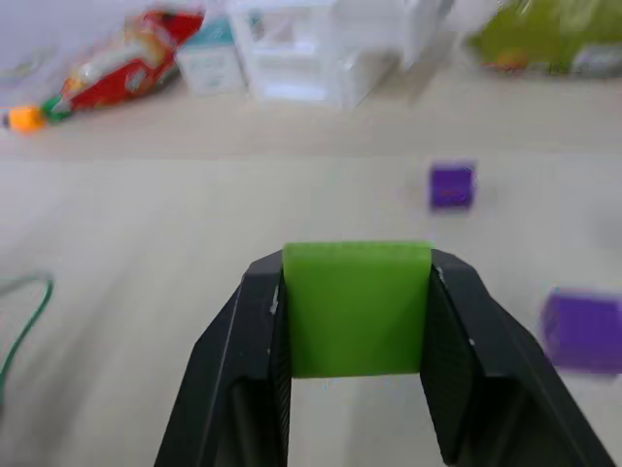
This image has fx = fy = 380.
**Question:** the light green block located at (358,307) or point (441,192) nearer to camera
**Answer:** light green block located at (358,307)

